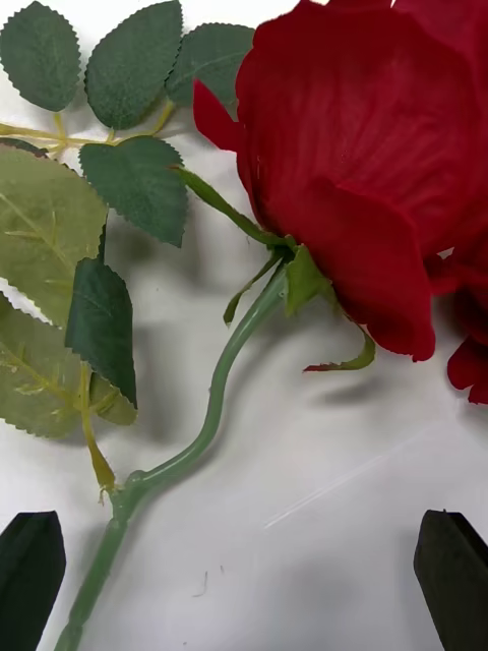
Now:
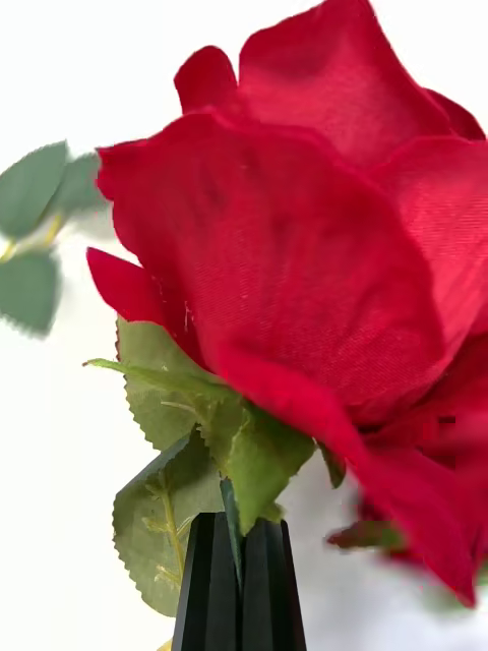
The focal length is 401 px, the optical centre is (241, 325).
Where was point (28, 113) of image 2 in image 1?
out of view
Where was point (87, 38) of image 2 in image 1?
out of view
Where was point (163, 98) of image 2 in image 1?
out of view
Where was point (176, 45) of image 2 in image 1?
out of view
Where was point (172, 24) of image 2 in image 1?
out of view
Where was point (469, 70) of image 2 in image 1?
out of view
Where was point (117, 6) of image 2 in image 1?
out of view
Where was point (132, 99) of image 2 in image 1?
out of view
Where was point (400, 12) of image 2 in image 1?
out of view
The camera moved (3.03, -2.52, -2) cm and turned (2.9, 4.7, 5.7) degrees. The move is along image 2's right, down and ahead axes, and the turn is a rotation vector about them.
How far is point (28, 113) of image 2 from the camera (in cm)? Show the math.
Match in image 1: out of view, so can't triangulate
Depth by eye ≈ 19.5 cm
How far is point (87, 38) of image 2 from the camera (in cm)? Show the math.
Match in image 1: out of view, so can't triangulate
Depth by eye ≈ 21.4 cm
